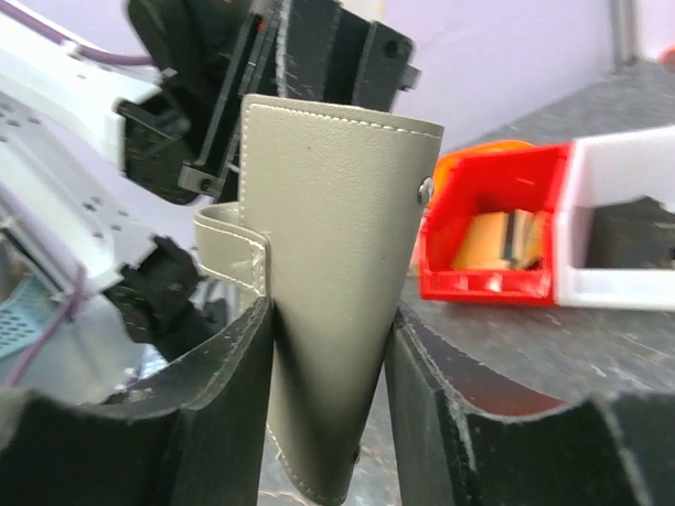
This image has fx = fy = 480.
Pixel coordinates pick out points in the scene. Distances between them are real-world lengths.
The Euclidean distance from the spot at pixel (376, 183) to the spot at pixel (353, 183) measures 0.5 cm.
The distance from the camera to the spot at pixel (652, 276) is 34.6 cm.
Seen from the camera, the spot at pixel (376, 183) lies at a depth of 10.1 cm.
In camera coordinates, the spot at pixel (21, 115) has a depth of 40.3 cm.
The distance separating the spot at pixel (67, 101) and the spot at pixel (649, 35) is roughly 83.3 cm.
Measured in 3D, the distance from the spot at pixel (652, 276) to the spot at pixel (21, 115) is 52.1 cm.
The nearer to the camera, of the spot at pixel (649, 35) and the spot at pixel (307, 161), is the spot at pixel (307, 161).
